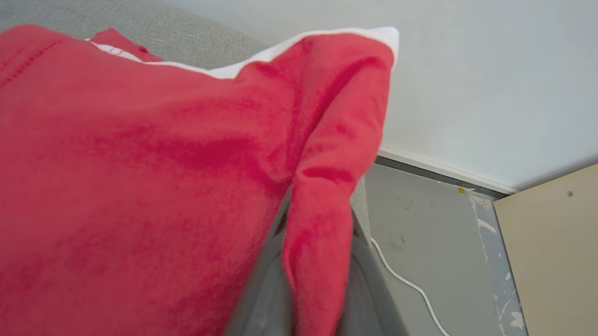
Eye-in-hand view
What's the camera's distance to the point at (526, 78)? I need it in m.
Approx. 0.463 m
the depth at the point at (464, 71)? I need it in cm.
Approx. 46.6 cm
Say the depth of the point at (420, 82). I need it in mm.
Approx. 493 mm
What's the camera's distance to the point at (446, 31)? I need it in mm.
Approx. 416 mm
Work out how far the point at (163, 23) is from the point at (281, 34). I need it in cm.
Approx. 20.7 cm
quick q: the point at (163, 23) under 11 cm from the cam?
No
